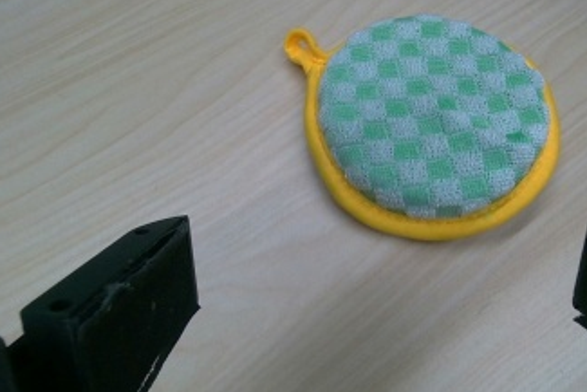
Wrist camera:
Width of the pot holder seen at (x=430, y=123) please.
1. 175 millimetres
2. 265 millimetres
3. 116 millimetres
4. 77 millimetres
3
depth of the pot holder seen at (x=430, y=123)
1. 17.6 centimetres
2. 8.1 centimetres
1
